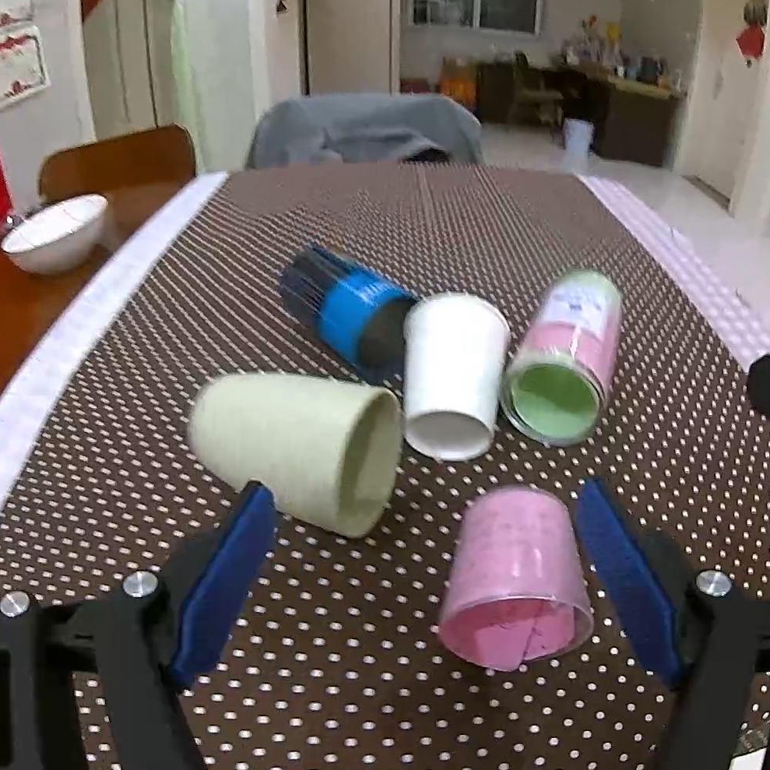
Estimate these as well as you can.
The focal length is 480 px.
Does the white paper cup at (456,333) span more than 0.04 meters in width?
Yep

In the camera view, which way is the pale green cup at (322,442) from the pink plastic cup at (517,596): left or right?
Left

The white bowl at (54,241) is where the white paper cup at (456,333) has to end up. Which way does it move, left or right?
Left

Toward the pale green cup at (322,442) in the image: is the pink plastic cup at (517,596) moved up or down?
Up

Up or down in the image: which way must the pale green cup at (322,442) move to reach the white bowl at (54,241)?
Up

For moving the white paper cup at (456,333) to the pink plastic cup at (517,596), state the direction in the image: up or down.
Down

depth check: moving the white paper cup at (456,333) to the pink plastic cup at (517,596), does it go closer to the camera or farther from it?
Closer

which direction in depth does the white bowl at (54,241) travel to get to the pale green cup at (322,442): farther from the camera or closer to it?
Closer

